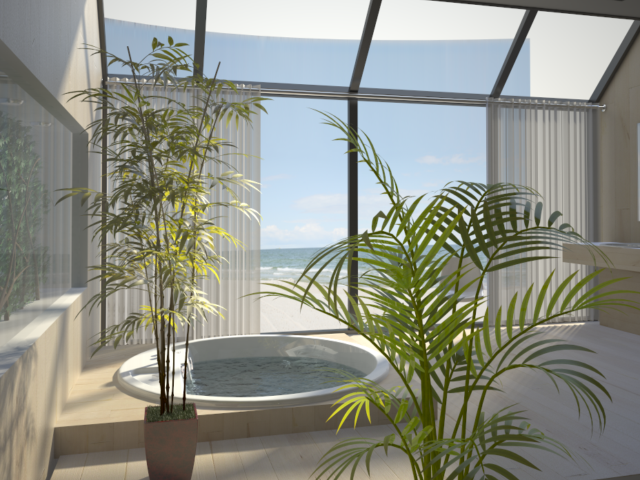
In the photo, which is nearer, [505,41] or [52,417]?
[52,417]

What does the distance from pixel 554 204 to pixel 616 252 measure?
34.4 inches

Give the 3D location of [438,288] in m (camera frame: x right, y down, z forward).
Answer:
(0.25, 0.10, 1.31)

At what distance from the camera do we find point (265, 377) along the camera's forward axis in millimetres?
3911

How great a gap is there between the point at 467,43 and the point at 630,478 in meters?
14.6

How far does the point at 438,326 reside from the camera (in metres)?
1.40

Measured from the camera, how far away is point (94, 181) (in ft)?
13.8

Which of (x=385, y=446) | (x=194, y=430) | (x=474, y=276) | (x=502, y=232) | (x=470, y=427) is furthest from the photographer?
(x=474, y=276)

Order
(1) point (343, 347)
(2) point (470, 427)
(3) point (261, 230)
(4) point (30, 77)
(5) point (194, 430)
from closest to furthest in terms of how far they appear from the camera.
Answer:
(4) point (30, 77)
(5) point (194, 430)
(2) point (470, 427)
(1) point (343, 347)
(3) point (261, 230)

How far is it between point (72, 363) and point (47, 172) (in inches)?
42.9

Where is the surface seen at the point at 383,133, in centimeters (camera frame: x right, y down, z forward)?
(166, -277, 1573)

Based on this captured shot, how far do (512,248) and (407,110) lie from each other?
10692 millimetres

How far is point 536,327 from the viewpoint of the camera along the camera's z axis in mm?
5671

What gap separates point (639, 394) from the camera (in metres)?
3.62

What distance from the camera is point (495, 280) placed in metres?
5.60

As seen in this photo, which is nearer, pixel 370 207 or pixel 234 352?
pixel 234 352

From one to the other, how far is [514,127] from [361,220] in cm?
1027

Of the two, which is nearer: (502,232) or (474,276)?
(502,232)

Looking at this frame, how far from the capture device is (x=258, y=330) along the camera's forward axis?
502 centimetres

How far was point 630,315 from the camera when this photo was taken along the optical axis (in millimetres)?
5387

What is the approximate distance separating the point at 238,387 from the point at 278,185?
1205 centimetres

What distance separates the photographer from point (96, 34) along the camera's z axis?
426 cm

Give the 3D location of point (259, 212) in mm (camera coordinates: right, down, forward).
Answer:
(-491, -229, 4971)
